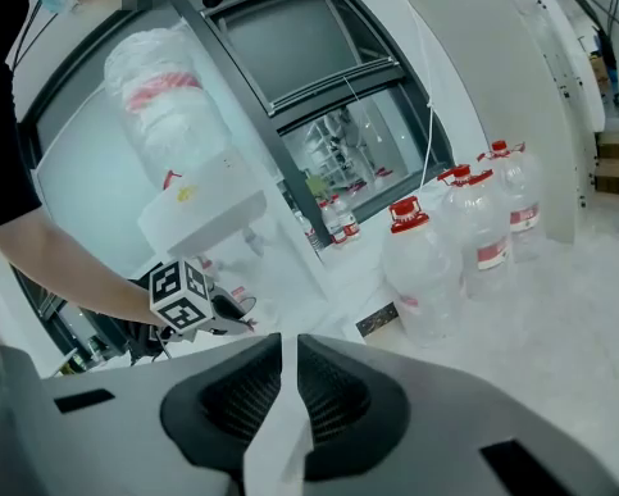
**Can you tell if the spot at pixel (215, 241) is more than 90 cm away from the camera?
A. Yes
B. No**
B. No

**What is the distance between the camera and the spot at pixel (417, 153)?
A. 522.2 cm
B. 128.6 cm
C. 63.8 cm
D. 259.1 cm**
B. 128.6 cm

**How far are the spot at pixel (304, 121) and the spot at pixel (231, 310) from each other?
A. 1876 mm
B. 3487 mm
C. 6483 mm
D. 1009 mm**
D. 1009 mm

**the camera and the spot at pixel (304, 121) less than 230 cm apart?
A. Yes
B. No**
A. Yes

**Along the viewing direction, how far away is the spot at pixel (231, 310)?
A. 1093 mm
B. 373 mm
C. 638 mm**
B. 373 mm

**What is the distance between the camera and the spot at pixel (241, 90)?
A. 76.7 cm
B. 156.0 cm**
A. 76.7 cm

